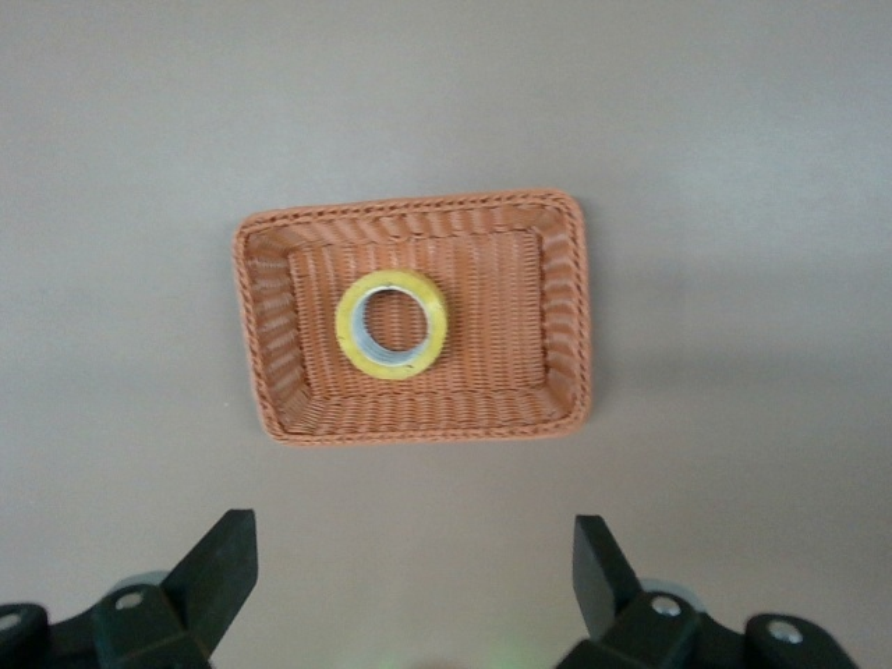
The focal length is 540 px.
Distance from the claw tips to the brown basket at (503, 254) is estimated at 17.4 inches.
